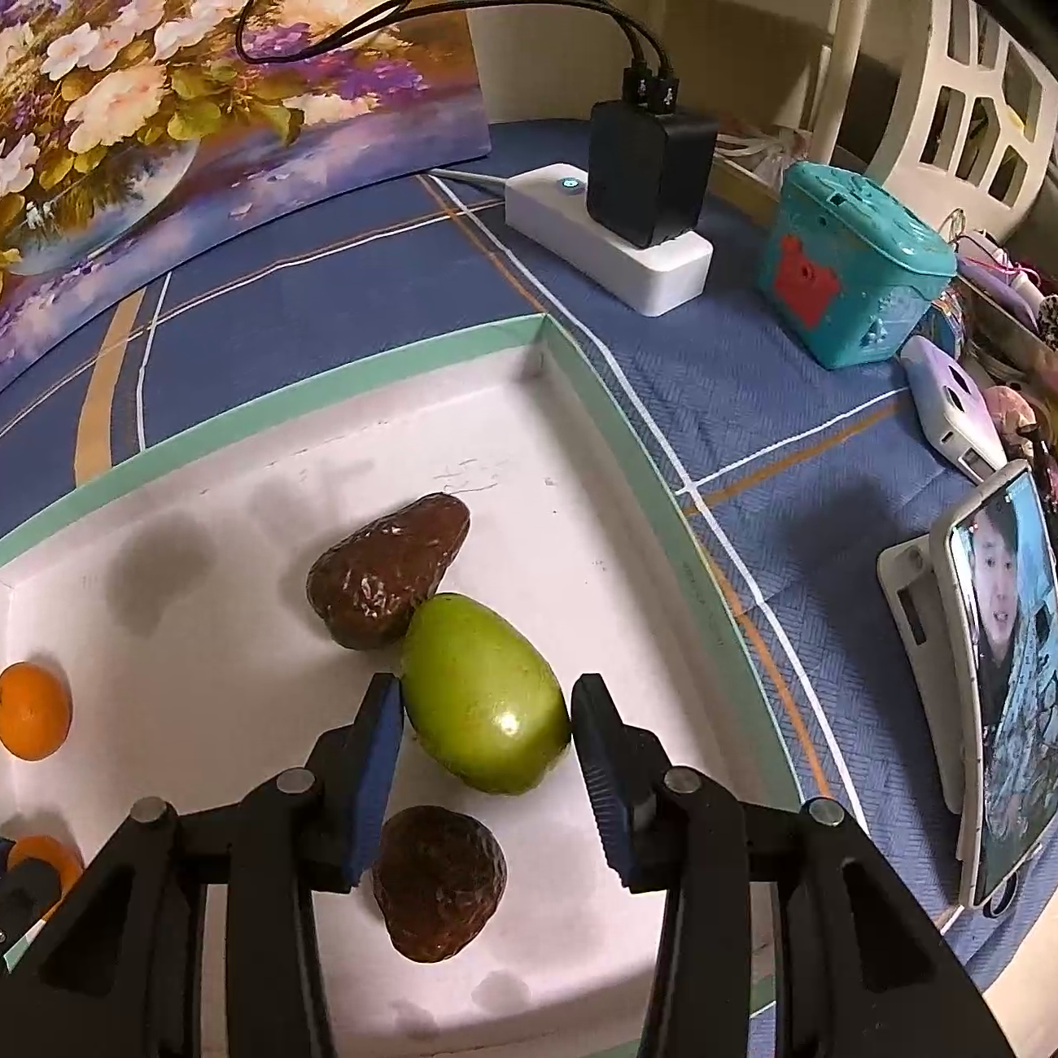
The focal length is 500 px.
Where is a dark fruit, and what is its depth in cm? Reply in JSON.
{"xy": [388, 570], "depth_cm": 13.0}
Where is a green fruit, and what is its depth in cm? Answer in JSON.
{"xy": [482, 692], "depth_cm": 10.3}
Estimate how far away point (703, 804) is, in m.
0.068
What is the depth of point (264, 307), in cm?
22.0
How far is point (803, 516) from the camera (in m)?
0.157
